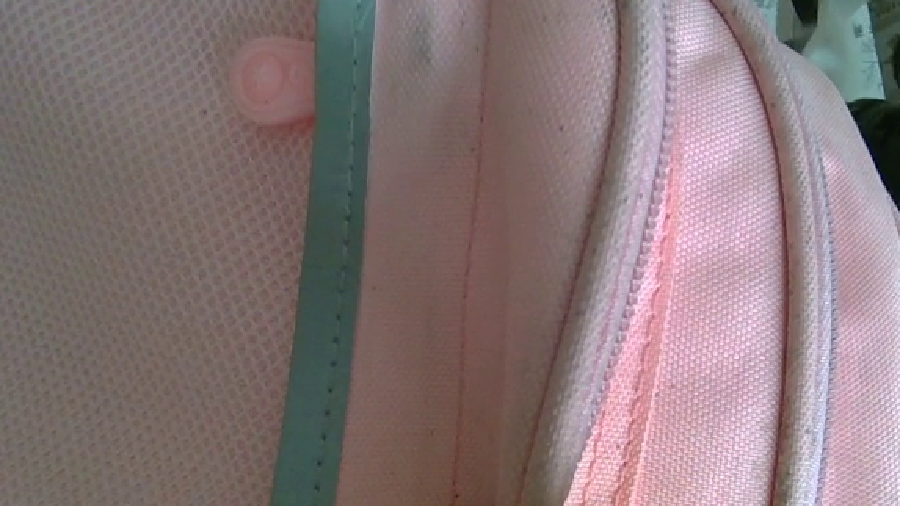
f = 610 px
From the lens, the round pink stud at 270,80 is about 99 mm away.
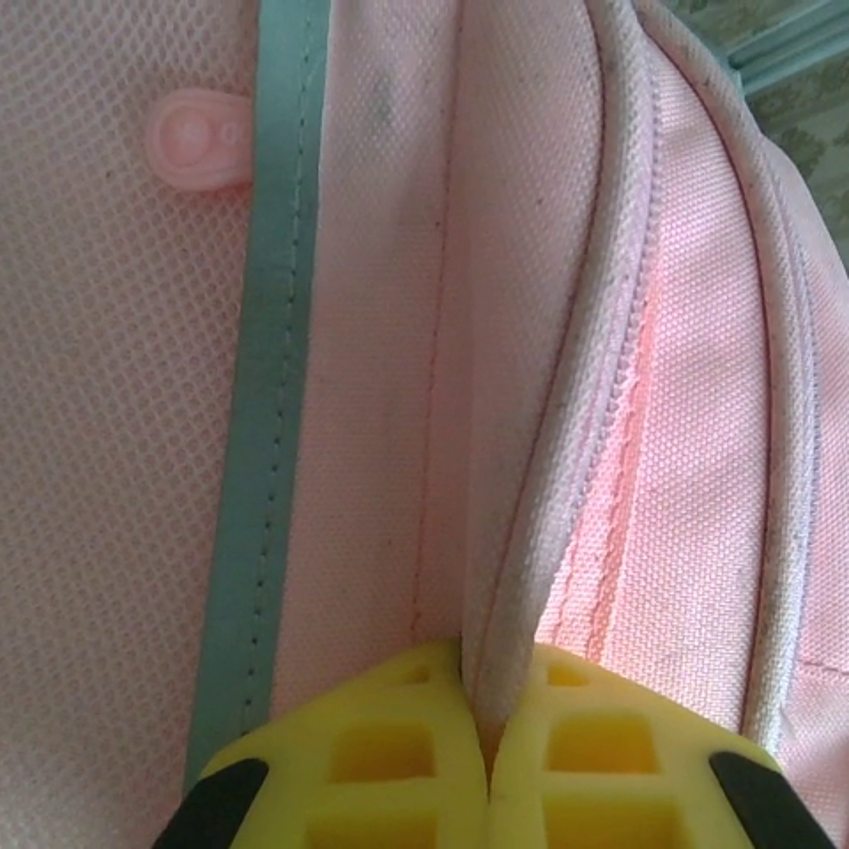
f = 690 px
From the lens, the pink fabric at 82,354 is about 98 mm away.
